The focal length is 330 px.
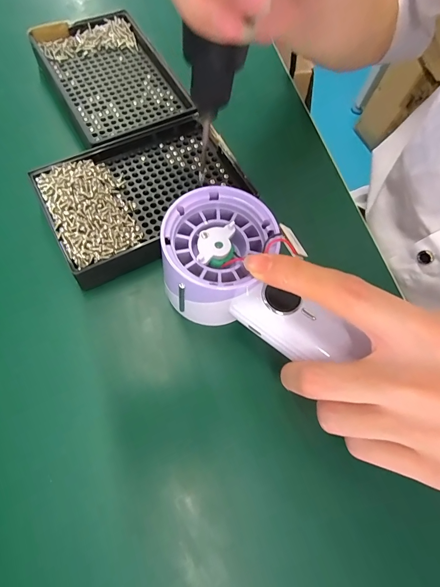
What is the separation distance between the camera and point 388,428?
147 millimetres

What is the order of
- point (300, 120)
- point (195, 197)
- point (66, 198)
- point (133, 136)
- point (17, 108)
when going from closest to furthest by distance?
point (195, 197)
point (66, 198)
point (133, 136)
point (300, 120)
point (17, 108)

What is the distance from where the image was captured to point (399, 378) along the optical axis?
0.139 metres

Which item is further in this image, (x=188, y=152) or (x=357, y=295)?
(x=188, y=152)

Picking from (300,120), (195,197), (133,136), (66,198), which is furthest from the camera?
(300,120)

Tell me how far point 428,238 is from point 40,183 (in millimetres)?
286

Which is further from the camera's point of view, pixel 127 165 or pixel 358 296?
pixel 127 165

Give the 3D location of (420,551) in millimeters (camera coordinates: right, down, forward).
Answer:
(217, 282, 359)

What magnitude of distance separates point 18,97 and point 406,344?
641 mm

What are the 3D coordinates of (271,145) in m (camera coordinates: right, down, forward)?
(0.054, -0.157, 0.360)

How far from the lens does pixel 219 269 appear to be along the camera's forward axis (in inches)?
6.98

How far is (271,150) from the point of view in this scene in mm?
361

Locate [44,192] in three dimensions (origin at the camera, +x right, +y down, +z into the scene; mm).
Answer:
(-117, -67, 214)

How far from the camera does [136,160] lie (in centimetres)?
24.2

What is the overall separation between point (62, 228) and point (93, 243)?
0.022 meters

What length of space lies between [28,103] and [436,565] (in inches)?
32.35

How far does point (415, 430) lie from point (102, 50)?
1.170 feet

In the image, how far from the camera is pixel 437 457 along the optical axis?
140 mm

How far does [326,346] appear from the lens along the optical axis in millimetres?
173

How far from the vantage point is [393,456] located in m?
0.153

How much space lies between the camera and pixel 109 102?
26.4 cm

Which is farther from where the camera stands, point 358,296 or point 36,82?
point 36,82

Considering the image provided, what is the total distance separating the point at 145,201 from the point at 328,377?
16.4cm
